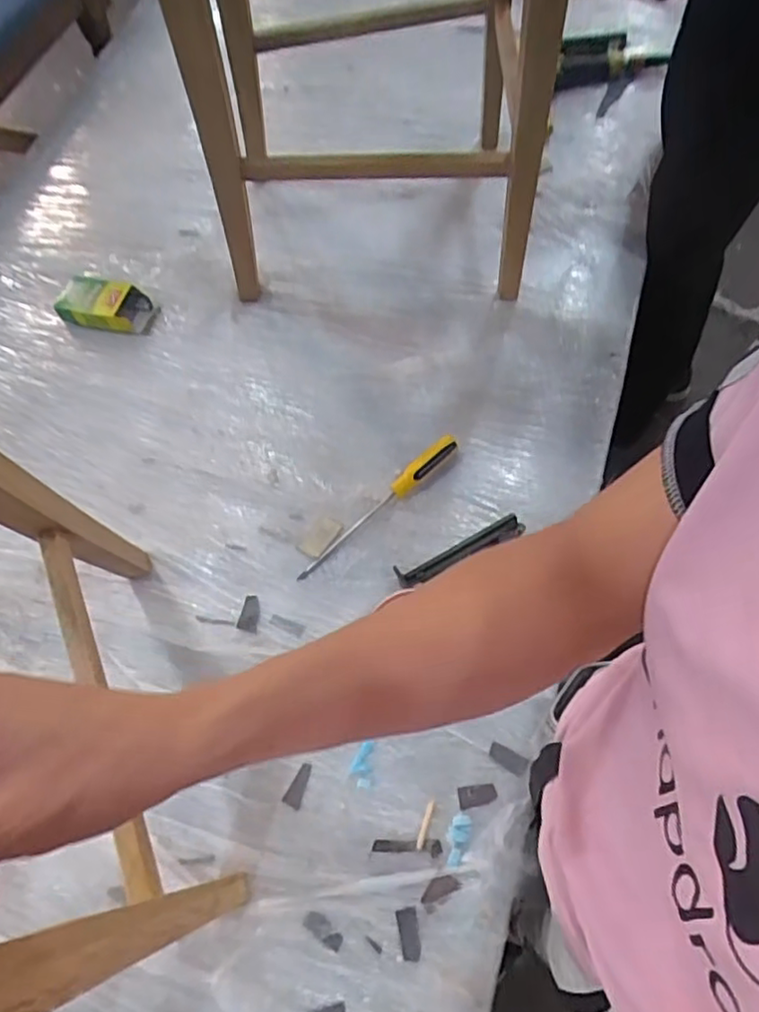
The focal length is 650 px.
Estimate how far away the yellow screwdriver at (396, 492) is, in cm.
89.0
